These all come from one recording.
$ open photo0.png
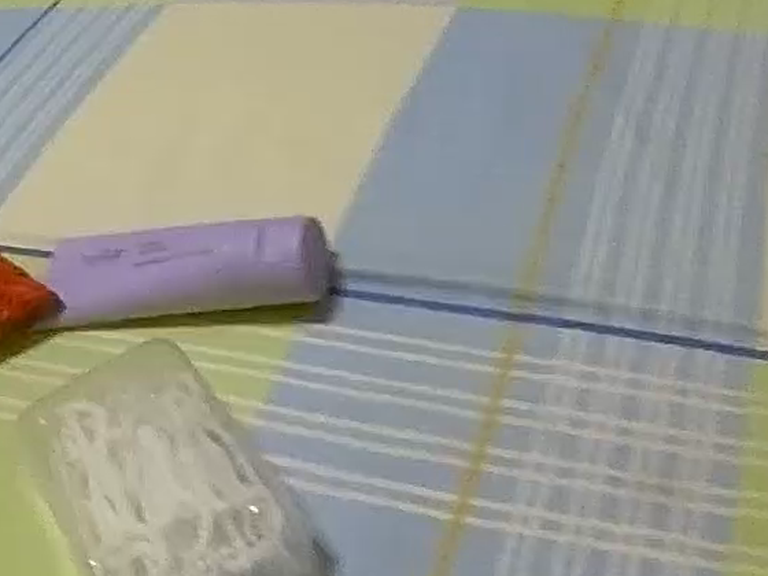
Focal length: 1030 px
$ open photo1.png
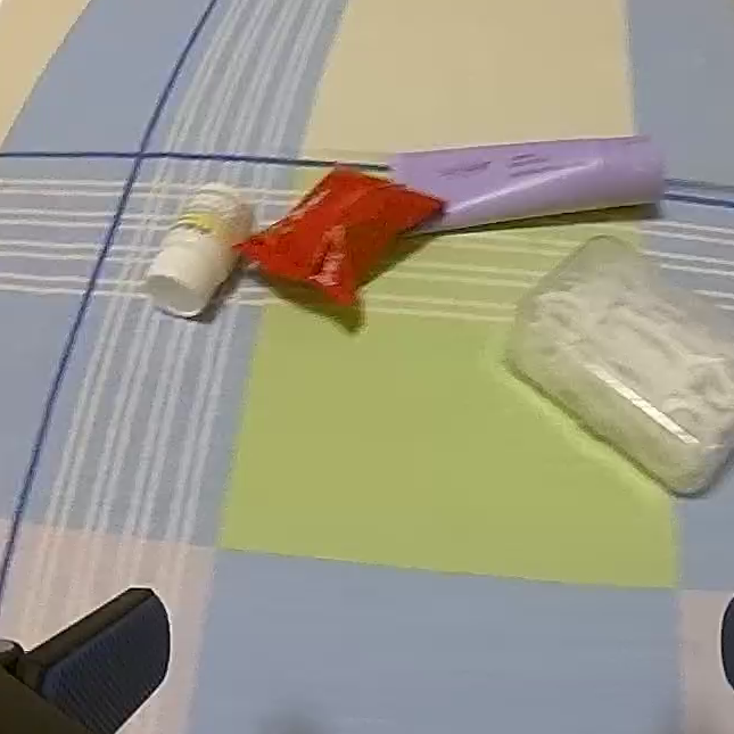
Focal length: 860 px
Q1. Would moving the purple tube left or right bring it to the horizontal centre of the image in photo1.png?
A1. Left.

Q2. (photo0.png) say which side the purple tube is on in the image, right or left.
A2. Left.

